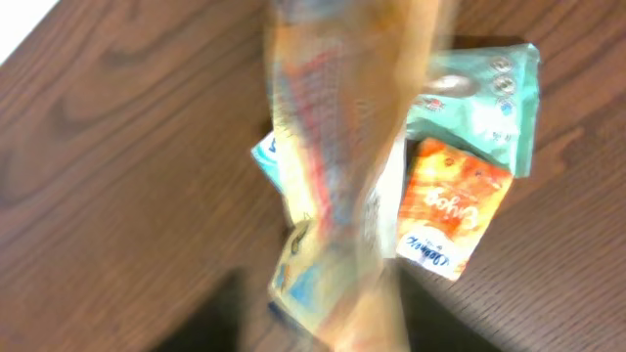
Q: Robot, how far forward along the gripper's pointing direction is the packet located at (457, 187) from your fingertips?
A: 9.5 cm.
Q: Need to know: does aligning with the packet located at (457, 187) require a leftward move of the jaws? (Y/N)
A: N.
